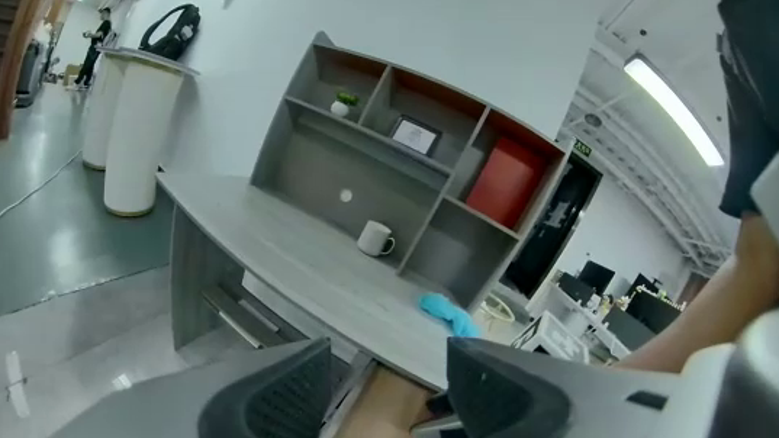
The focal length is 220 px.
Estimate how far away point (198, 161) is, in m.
0.971
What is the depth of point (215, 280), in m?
0.723
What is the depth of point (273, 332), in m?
0.709
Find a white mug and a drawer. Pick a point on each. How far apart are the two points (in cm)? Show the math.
White mug: at (376, 241), depth ≈ 68.8 cm
Drawer: at (376, 408), depth ≈ 37.1 cm
Gap across the image ≈ 32.8 cm
Depth gap = 68.8 - 37.1 = 31.7 cm
Distance = sqrt(gap across the image^2 + depth gap^2) = sqrt(32.8^2 + 31.7^2) = 45.6 cm
